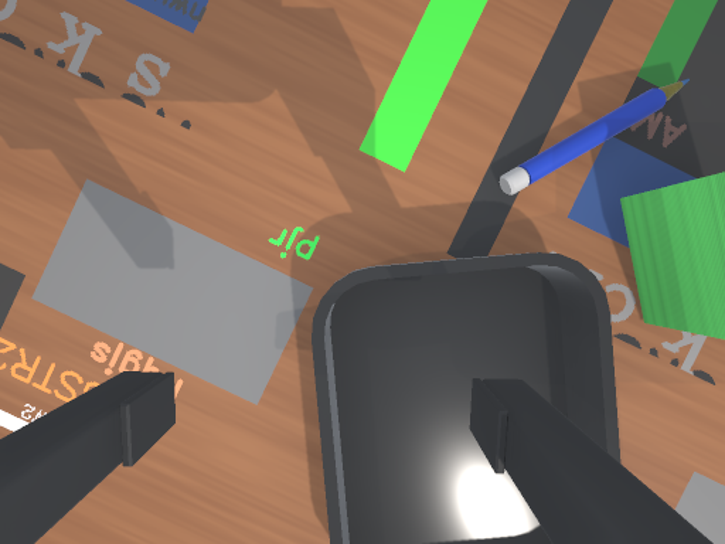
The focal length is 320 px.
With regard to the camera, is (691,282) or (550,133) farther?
(550,133)

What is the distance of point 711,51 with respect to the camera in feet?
0.472

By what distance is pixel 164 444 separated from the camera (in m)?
0.147

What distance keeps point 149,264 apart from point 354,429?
11.8 centimetres

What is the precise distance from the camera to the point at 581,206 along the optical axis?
14.5cm

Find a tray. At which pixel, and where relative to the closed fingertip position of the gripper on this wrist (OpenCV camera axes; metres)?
[425, 390], offset (0.040, 0.015, 0.048)

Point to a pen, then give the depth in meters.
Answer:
(588,138), 0.135 meters

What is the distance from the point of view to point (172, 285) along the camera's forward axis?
145 mm

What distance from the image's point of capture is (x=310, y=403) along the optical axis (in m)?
0.147

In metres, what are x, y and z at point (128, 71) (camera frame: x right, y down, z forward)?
(-0.104, -0.089, 0.143)

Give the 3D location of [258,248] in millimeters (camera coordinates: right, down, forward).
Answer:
(-47, -10, 145)

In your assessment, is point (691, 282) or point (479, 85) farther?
point (479, 85)

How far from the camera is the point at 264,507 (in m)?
0.148

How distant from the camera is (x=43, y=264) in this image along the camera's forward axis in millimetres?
144

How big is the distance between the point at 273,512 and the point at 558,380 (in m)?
0.142

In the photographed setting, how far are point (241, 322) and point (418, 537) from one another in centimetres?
12.6

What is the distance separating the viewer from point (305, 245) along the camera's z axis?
14.5cm

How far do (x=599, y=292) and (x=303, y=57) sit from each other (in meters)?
0.155

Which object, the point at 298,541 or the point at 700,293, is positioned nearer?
the point at 700,293
